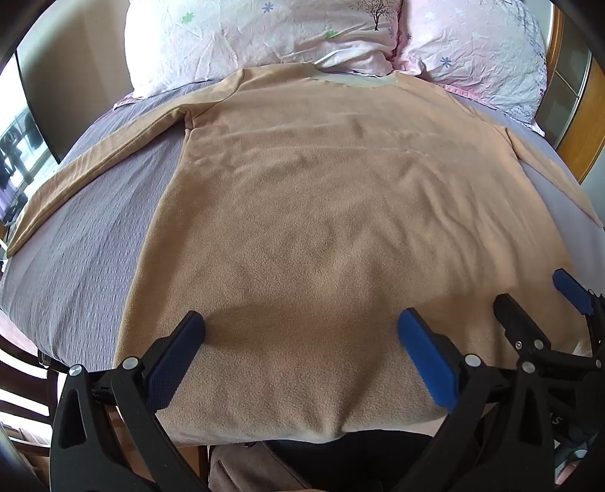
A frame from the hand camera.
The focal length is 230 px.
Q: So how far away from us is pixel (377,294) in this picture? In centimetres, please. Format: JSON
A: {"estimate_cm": 11.8}
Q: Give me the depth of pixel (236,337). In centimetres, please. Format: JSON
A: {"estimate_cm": 10.9}
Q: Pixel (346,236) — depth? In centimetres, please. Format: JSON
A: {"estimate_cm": 13.9}
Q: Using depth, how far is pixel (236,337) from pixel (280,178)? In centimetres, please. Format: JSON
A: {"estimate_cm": 11.5}
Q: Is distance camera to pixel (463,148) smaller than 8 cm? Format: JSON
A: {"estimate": false}
